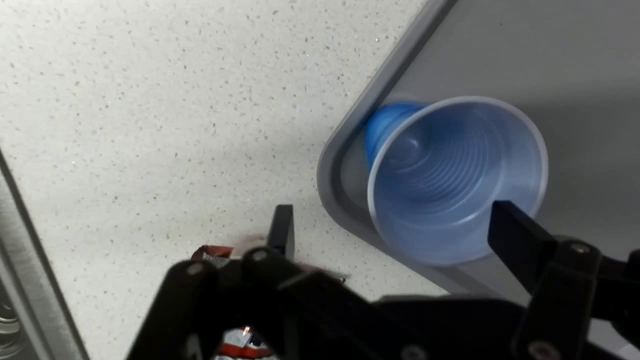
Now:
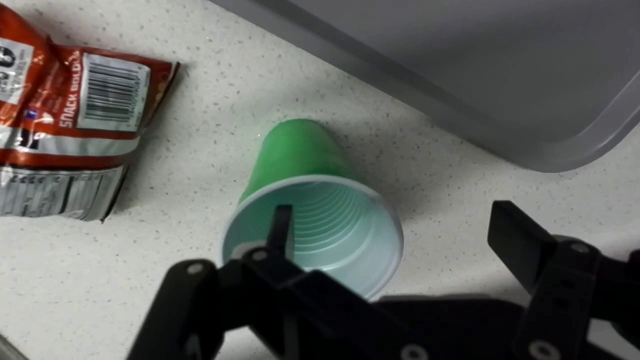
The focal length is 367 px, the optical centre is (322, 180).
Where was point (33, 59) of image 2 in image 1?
hidden
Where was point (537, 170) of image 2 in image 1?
out of view
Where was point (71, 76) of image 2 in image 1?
hidden
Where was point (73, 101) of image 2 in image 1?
hidden
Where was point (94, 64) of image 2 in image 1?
hidden
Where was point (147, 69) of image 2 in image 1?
hidden
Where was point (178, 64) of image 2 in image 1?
hidden
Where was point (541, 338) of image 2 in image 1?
on the gripper
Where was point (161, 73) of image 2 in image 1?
hidden
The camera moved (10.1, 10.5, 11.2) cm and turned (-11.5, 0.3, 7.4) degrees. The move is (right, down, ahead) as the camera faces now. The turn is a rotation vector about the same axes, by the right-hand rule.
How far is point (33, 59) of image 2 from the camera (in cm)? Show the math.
Match in image 1: hidden, so can't triangulate
Depth by eye ≈ 18.0 cm
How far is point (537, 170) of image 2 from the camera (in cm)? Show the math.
Match in image 1: out of view, so can't triangulate
Depth by eye ≈ 30.0 cm
